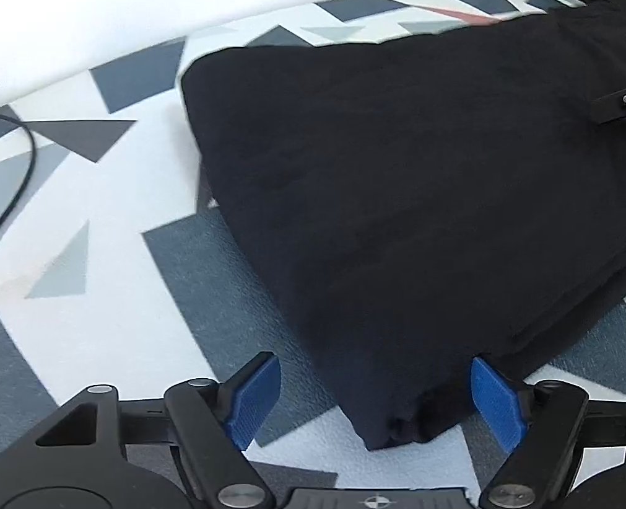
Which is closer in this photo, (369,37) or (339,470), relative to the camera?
(339,470)

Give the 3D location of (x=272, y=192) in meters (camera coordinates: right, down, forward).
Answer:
(-0.019, -0.029, 0.216)

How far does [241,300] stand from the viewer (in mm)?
234

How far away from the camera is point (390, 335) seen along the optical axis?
165mm

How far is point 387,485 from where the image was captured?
0.171m

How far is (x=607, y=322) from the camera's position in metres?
0.215

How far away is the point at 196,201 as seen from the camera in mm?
282

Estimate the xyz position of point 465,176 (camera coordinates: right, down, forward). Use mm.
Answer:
(74, -38, 216)

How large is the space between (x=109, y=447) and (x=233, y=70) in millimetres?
239

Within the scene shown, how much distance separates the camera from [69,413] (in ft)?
0.266

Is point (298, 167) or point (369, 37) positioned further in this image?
point (369, 37)

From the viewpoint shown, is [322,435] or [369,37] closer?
[322,435]

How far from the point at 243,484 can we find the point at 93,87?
0.422m

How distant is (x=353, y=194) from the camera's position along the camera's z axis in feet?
0.701

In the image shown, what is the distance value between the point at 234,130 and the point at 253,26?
0.274 metres

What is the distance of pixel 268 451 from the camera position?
183 mm

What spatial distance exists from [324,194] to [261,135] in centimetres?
5.2
